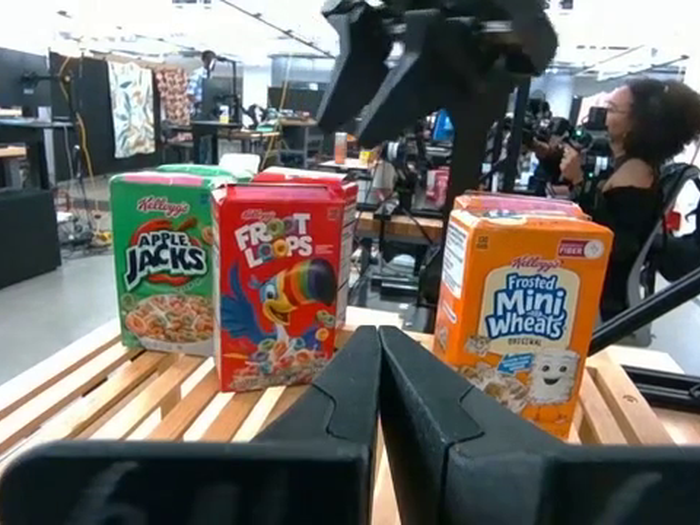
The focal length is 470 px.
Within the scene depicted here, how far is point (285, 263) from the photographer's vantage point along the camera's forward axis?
28.1cm

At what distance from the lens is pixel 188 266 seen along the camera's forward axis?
31.3 centimetres

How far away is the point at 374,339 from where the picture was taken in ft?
0.31

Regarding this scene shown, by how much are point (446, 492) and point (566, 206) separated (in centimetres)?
25.2

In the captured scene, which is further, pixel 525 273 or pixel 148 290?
pixel 148 290

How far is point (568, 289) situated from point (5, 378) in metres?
2.44

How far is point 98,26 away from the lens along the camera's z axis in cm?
473.0

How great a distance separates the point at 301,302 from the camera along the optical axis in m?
0.29

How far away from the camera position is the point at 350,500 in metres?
0.04

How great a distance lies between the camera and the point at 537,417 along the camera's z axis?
26.3 centimetres

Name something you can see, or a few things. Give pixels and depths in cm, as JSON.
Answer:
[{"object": "red box", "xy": [293, 282], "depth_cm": 28.6}, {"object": "green box", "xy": [164, 260], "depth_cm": 31.5}, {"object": "orange box", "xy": [521, 312], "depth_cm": 24.7}, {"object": "person", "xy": [642, 146], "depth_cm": 159.6}]

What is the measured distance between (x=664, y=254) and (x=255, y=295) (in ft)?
6.73

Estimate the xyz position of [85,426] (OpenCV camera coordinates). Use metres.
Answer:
(-0.146, 0.091, 0.255)

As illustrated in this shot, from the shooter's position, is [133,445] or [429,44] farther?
[429,44]

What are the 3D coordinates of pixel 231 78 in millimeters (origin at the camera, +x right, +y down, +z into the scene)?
(-1225, -1895, 4829)

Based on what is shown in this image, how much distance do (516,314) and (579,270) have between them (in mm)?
38

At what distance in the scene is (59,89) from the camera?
3.91 m

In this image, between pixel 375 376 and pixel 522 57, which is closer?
pixel 375 376
